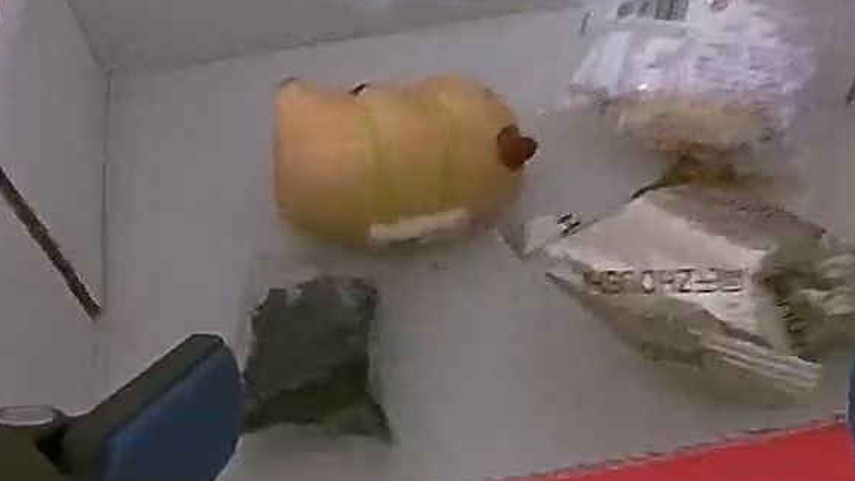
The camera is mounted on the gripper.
If you traced a finger across the picture starting from its right side, would it hit the plush toy after the foil packet seen at 720,286?
Answer:
yes
A scan reads the image's pixels row by row starting from the bottom. Which does it reach first, the foil packet seen at 720,286 or the plush toy?
Answer:
the foil packet
If the photo is rotated 180 degrees, on which side of the plush toy does the foil packet seen at 720,286 appear, left or right?
Answer:
left
